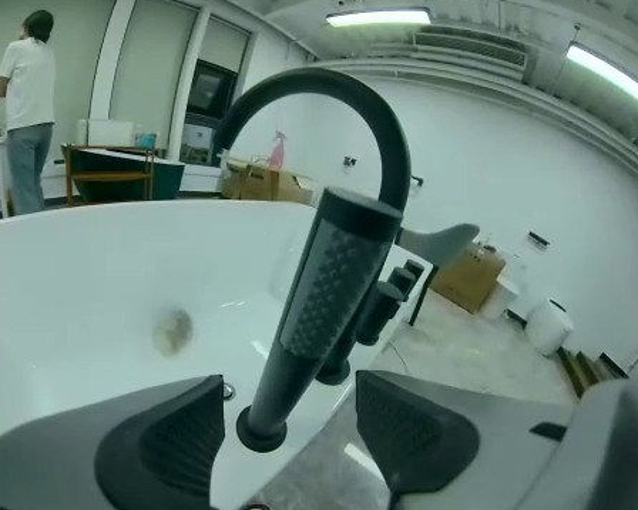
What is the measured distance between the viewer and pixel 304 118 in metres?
3.418

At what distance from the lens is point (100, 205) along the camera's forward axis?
0.410m

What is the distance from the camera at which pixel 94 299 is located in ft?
1.342

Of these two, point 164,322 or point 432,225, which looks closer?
point 164,322

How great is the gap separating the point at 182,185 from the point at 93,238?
256.8cm

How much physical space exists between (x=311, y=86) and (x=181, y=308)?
769 mm

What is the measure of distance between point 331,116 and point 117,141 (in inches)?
123.91

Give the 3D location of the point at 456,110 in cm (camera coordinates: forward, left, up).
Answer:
(234.0, -179.9, 186.4)

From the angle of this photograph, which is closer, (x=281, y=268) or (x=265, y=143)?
(x=281, y=268)

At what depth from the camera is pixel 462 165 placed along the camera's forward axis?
2.472 metres

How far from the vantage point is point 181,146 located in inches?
92.68

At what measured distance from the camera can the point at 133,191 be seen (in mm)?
1517

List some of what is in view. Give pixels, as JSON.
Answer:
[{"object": "person", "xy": [32, 86]}, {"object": "textured grip", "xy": [325, 299]}]

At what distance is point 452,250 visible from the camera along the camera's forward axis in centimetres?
102.1

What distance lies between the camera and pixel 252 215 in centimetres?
87.1

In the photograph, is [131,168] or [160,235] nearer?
[160,235]

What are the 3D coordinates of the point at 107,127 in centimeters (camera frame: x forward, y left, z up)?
(97.6, 142.5, 94.9)

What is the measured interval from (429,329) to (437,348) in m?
0.187
